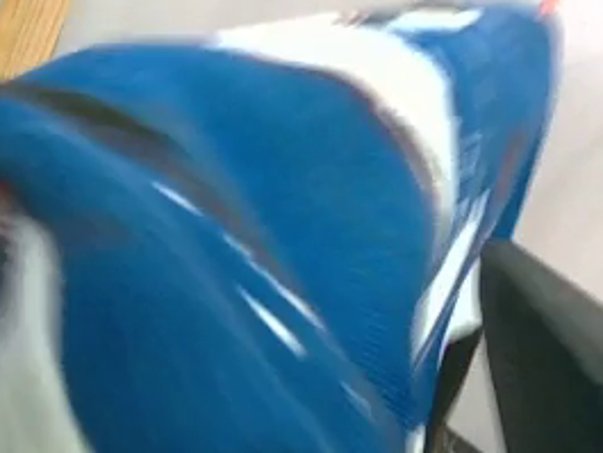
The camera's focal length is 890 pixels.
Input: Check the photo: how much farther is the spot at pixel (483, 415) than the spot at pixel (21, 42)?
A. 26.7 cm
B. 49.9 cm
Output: A
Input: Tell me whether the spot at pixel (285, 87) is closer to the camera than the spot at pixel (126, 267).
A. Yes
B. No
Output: B
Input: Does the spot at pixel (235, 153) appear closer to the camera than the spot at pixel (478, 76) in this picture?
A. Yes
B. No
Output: A
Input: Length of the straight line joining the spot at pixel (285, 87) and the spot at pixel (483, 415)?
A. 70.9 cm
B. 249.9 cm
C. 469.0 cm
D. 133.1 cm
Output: A
